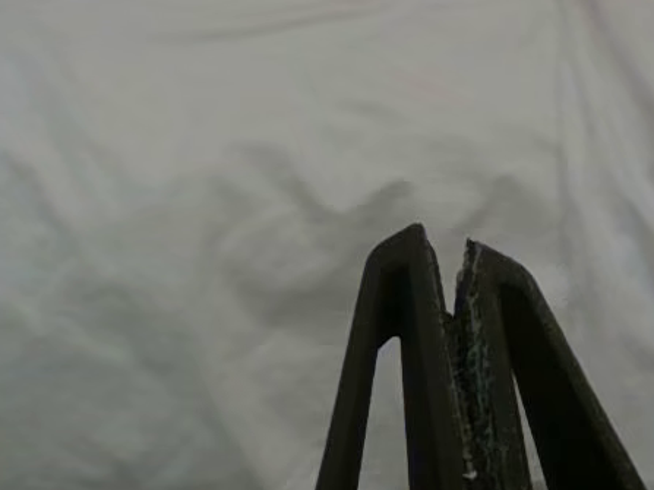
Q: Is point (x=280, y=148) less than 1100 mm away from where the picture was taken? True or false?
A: true
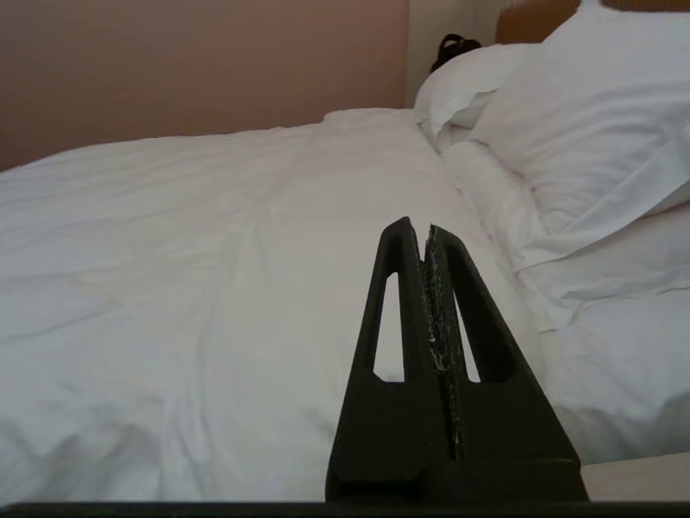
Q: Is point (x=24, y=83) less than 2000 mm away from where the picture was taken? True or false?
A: false
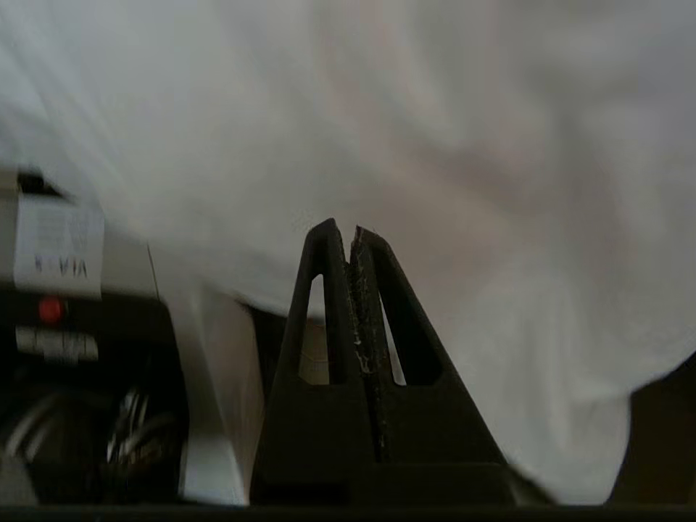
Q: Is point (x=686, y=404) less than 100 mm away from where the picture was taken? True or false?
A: false
